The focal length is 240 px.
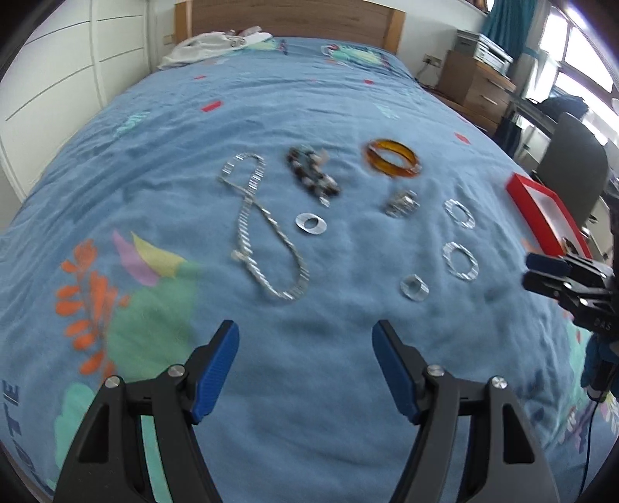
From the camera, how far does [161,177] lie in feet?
0.705

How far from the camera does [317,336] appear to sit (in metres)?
0.151

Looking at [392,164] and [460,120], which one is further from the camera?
[460,120]

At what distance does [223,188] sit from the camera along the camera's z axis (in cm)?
21.3

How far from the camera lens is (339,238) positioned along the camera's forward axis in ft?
0.646

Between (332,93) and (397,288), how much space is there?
0.467m

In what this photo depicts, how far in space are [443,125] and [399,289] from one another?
52.5cm

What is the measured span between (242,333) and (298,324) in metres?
0.038

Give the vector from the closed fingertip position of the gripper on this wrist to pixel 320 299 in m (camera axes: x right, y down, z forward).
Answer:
(0.010, -0.008, 0.035)

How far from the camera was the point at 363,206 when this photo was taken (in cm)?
22.3

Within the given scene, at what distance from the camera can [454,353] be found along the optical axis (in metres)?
0.148

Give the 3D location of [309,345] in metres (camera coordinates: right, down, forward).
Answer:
(0.002, 0.055, 0.147)

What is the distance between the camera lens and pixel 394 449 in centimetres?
10.8

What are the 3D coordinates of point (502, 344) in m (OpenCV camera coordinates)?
(0.177, 0.076, 0.150)

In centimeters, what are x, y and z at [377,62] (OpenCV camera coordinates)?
(37.8, -105.6, 90.1)

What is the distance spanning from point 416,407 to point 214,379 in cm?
7.3

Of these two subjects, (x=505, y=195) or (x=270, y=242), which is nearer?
(x=270, y=242)

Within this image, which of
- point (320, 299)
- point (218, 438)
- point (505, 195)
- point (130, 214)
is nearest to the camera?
point (218, 438)

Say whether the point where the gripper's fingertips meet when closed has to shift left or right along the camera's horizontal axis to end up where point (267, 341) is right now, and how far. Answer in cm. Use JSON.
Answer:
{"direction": "left", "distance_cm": 2.5}

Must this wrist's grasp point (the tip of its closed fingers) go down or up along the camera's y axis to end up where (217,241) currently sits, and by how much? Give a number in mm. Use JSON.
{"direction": "up", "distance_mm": 50}

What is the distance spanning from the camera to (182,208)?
0.638 feet

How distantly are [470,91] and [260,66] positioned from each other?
1.489m

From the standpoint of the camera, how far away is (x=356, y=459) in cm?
10.6

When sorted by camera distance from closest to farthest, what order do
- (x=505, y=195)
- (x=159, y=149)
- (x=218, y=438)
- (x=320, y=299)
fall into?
(x=218, y=438) → (x=320, y=299) → (x=159, y=149) → (x=505, y=195)

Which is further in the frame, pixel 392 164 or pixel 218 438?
pixel 392 164

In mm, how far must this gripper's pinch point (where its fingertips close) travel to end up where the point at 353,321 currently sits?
44

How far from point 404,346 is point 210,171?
0.236 metres
